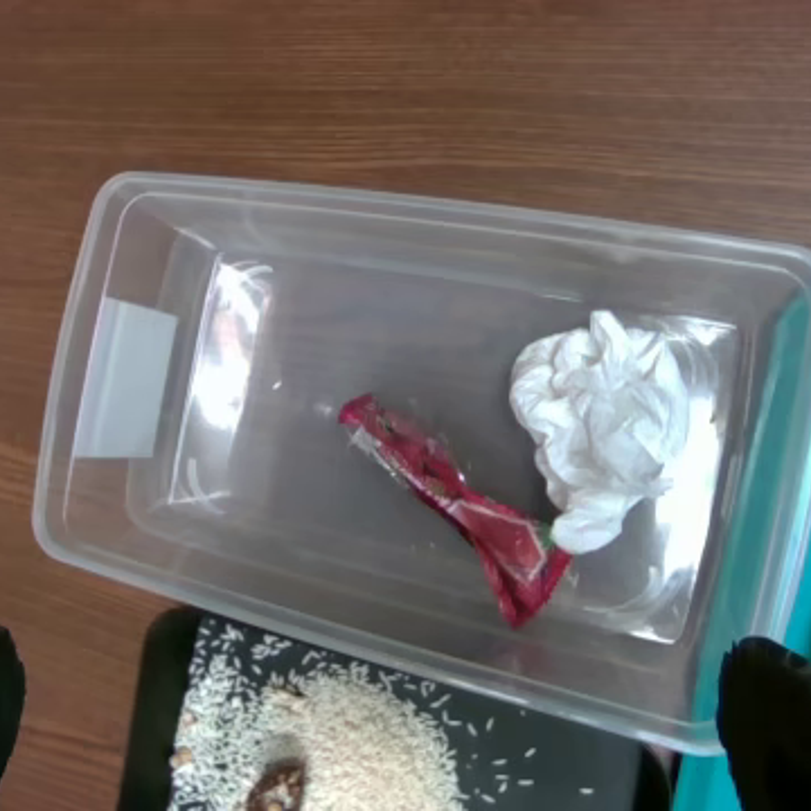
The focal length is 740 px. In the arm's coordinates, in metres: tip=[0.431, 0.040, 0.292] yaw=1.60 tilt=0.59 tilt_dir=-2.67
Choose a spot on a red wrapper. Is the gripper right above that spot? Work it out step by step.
Red wrapper: pixel (523, 564)
Going straight down, the gripper lands at: (524, 517)
Offset right in the picture ≈ -0.001 m
Offset up in the picture ≈ -0.023 m
Picture right, in the arm's axes = (cos(yaw), sin(yaw)) = (cos(1.60), sin(1.60)) = (-0.029, 1.000)
Picture up, in the arm's axes = (-sin(yaw), cos(yaw)) = (-1.000, -0.029)
Move = offset right · picture right + offset up · picture up = -0.001 · (-0.029, 1.000) + (-0.023) · (-1.000, -0.029) = (0.023, 0.000) m
New position = tip + move = (0.431, 0.040) + (0.023, 0.000) = (0.454, 0.040) m
Length of the move = √(0.023² + 0.000²) = 0.023 m
Lined up (within 0.02 m)? 0.023 ≥ 0.02, so no
